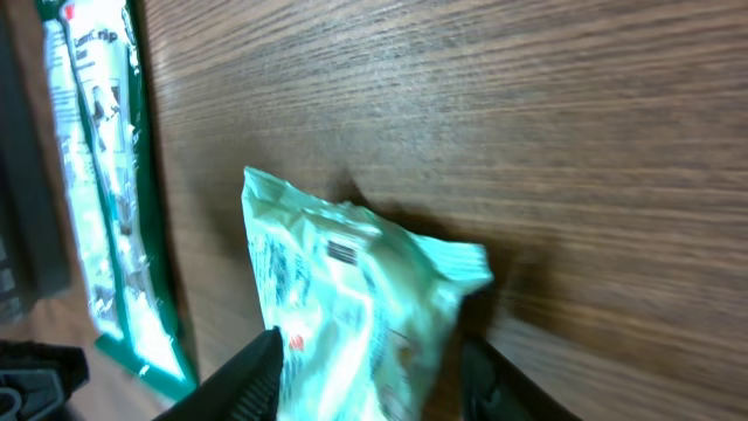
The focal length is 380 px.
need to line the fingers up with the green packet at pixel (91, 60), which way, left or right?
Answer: left
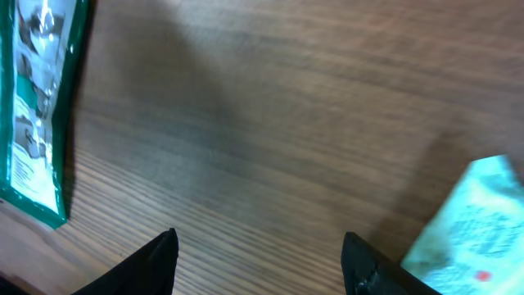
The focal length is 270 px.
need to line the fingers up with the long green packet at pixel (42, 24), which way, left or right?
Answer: left
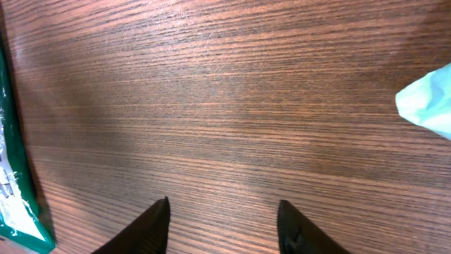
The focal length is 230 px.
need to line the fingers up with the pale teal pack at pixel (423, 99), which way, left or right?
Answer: right
